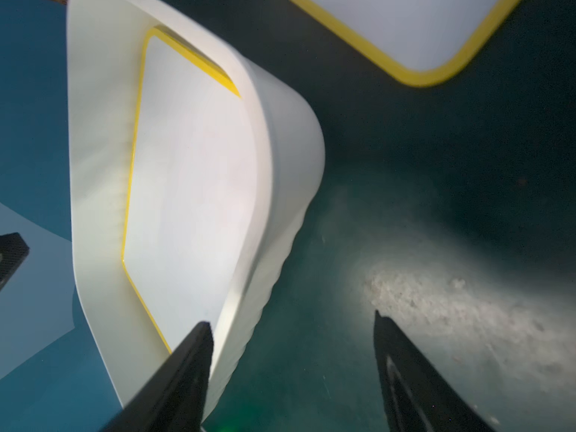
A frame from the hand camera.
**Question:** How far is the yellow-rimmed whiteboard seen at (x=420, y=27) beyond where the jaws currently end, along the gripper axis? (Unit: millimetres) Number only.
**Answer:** 71

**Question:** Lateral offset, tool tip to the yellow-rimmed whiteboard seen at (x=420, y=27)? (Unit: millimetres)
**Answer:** right: 59

